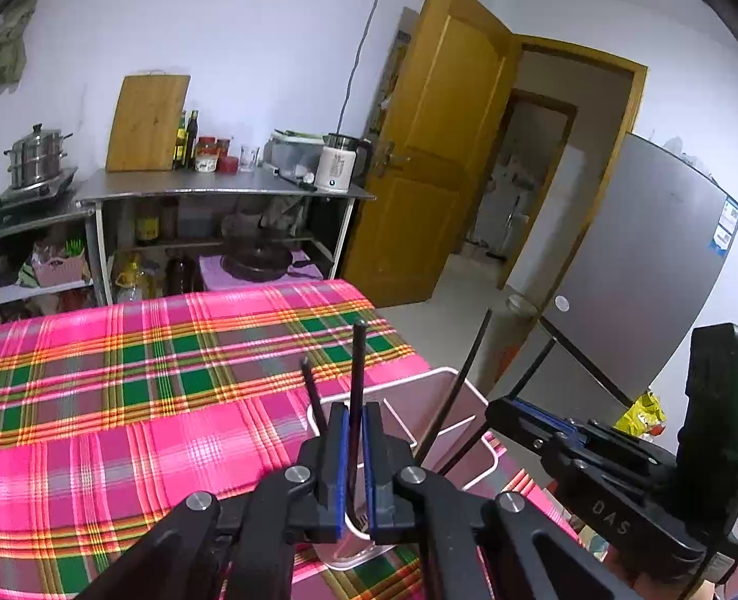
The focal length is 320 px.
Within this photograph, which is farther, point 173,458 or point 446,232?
point 446,232

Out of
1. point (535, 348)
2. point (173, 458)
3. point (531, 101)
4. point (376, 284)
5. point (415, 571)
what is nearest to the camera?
point (415, 571)

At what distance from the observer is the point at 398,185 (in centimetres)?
150.7

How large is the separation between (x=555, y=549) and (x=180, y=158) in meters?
1.539

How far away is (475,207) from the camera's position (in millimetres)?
3250

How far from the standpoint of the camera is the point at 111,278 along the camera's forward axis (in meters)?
1.004

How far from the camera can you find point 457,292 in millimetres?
2582

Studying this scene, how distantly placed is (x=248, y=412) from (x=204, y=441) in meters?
0.064

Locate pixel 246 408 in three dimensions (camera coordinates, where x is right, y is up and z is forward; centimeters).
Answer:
(-14.1, -12.4, 33.2)

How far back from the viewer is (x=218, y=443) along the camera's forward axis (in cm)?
28.2

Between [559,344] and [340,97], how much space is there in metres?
1.529

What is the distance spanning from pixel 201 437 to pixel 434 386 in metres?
0.246

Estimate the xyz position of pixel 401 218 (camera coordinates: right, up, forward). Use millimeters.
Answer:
(172, 432, 1648)

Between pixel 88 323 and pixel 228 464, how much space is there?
0.328 meters

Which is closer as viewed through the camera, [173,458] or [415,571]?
[415,571]

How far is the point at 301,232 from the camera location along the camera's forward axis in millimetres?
1629

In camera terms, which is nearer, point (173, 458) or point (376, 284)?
point (173, 458)

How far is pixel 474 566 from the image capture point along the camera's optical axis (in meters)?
0.044

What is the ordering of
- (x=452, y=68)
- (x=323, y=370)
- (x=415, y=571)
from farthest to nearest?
(x=452, y=68) → (x=323, y=370) → (x=415, y=571)

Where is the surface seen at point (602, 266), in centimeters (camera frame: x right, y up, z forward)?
(77.0, 13.0, 84.1)

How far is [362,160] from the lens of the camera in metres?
1.241

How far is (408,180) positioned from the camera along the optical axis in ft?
5.002

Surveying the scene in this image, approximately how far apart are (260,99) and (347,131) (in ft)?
1.716
